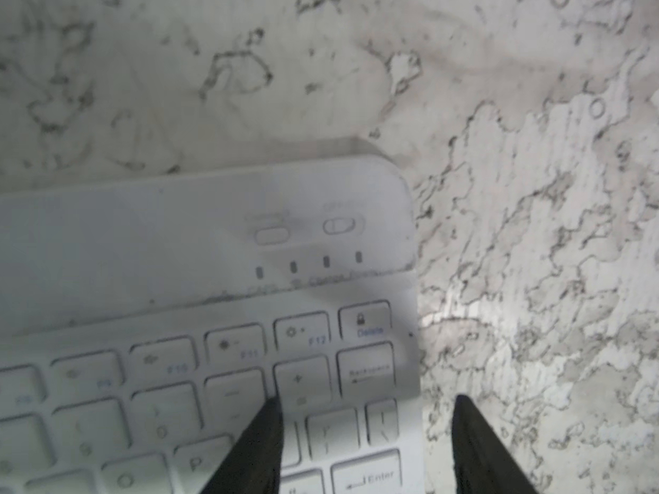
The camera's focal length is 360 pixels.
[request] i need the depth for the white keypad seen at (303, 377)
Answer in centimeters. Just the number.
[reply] 8.9
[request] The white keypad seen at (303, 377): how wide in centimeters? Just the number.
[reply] 1.3
